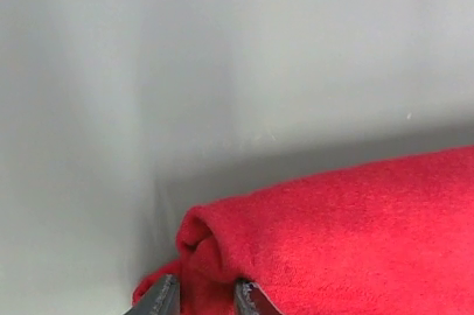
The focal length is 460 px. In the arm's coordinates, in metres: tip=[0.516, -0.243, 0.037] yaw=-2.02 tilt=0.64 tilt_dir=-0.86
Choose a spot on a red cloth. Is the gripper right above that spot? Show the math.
Red cloth: at (425, 261)
Spot straight below the gripper: (204, 285)
Gap right in the image ≈ 0.078 m
Gap up in the image ≈ 0.003 m
Image right, in the arm's axes = (cos(yaw), sin(yaw)) = (cos(-2.02), sin(-2.02)) = (-0.434, -0.901)
Image up, in the arm's axes = (-sin(yaw), cos(yaw)) = (0.901, -0.434)
Move = gap right × image right + gap up × image up = 0.078 × (-0.434, -0.901) + 0.003 × (0.901, -0.434) = (-0.031, -0.072) m
Target = tip + move = (0.516, -0.243) + (-0.031, -0.072) = (0.485, -0.315) m
Length of the move = √((-0.031)² + (-0.072)²) = 0.078 m
Lined up (within 0.02 m)? 0.078 ≥ 0.02, so no
